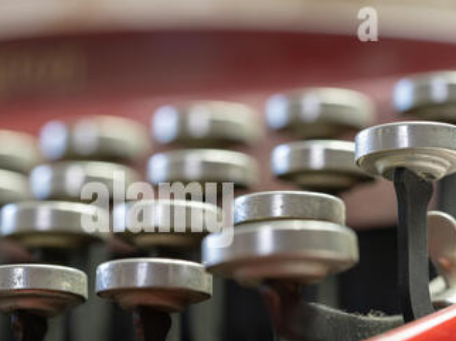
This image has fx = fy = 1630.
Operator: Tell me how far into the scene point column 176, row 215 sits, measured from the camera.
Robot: Around 255 millimeters.
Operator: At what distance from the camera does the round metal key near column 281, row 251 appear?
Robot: Depth: 198 millimeters.
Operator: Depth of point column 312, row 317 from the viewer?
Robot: I'd say 216 millimeters.
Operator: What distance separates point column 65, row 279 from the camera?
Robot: Estimated at 233 millimeters.
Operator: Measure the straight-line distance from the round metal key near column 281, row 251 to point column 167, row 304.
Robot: Approximately 36 millimeters.
